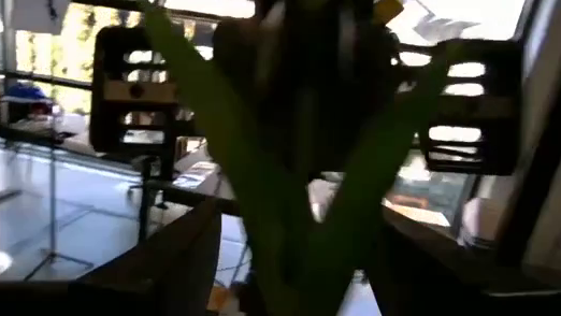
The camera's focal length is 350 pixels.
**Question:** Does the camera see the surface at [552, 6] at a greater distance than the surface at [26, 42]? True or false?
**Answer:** False.

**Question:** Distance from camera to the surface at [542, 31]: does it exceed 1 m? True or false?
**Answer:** True.

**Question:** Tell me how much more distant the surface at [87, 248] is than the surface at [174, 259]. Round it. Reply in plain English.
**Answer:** The distance from the camera to the surface at [87, 248] exceeds that to the surface at [174, 259] by 2.3 m.

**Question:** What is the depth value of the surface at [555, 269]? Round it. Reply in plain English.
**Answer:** Measured from the camera, the surface at [555, 269] is 3.2 m away.

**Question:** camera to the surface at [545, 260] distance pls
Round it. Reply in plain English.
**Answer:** From where the picture was taken, the surface at [545, 260] is about 3.2 m away.

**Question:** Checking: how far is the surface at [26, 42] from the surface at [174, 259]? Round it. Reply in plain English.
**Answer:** The 3D distance between the surface at [26, 42] and the surface at [174, 259] comes to 4.1 m.

